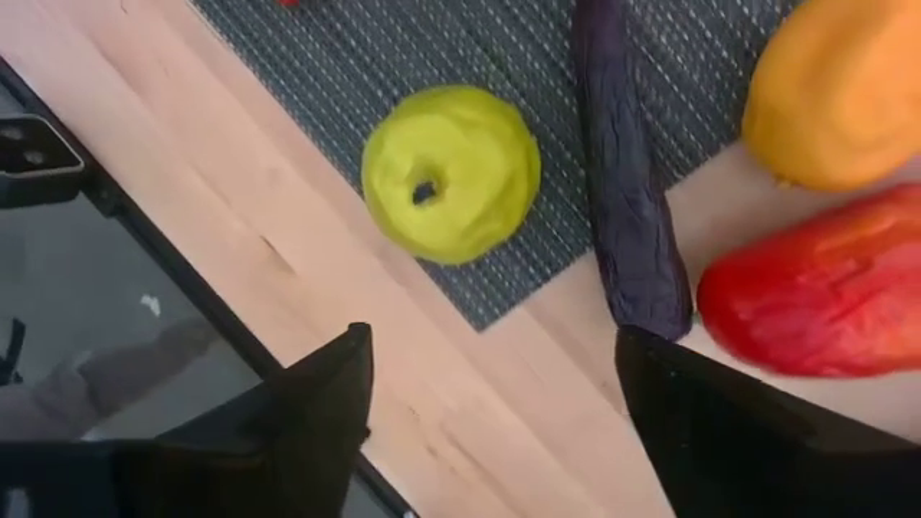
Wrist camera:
<question>Sweeping the orange-yellow fruit at <844, 87> closer to the green apple: fingers go on which side of the orange-yellow fruit at <844, 87>, right or left, in the camera view?</question>
<answer>right</answer>
<question>Would a hand coming straight in from the left edge of the frame pass the orange-yellow fruit at <844, 87>'s horizontal position before reaching the green apple's?</question>
<answer>no</answer>
<question>Suppose the photo fades out column by column, beginning on the left. Is the red pepper at <820, 294> gone before the middle of the picture?</question>
<answer>no</answer>
<question>Would cropping away the right half of the photo leave the red pepper at <820, 294> in it?</question>
<answer>no</answer>
